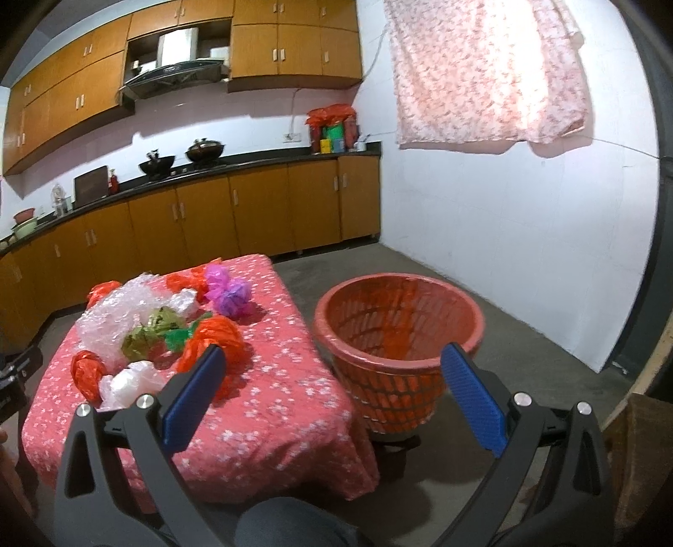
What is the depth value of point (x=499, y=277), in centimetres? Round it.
116cm
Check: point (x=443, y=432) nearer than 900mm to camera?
yes
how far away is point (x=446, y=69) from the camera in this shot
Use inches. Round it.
39in
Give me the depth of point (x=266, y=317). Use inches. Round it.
16in
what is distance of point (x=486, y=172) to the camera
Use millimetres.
1075mm
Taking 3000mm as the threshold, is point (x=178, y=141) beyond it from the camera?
no
